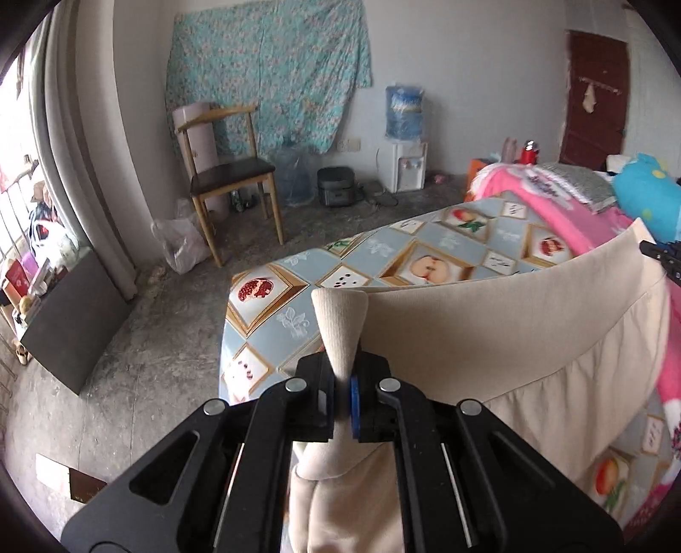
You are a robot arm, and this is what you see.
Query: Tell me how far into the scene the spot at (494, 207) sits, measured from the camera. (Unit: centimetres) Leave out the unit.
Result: 57.3
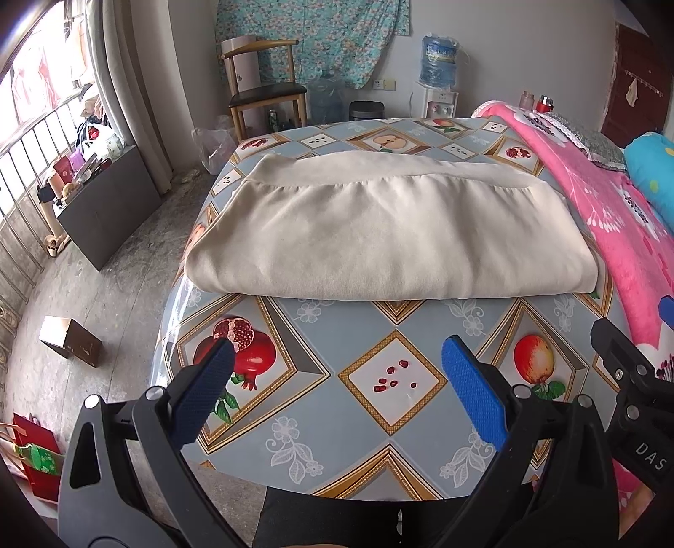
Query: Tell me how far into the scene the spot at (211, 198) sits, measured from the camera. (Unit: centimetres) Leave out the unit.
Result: 40.2
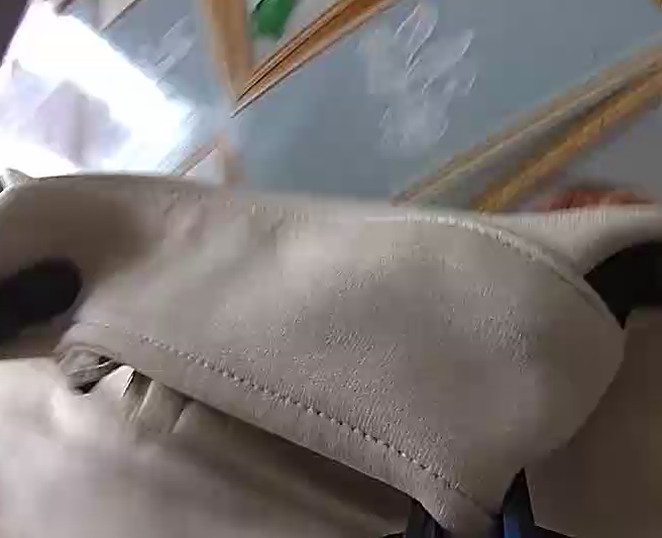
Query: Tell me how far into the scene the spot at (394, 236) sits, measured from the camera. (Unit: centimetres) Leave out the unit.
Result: 13.2
